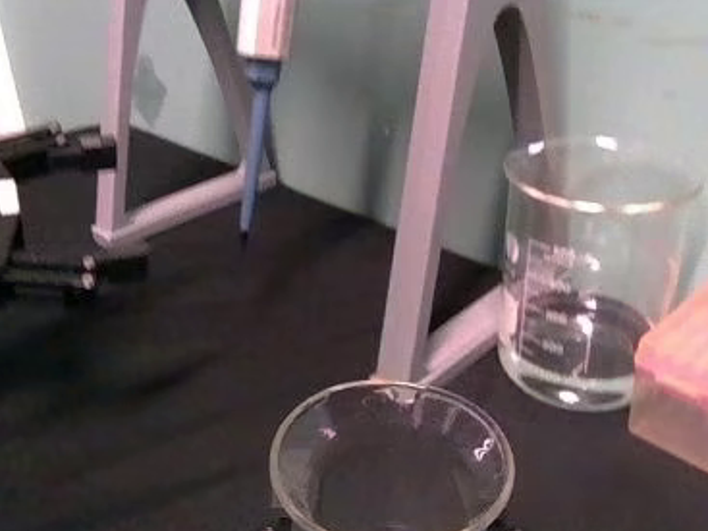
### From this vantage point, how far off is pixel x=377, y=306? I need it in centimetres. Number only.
48.8

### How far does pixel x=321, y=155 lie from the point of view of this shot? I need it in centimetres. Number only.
61.9

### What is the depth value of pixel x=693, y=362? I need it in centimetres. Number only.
34.3

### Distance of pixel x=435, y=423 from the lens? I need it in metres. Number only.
0.163

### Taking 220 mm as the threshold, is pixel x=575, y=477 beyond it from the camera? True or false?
true

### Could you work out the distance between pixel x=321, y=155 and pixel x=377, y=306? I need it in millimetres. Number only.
180

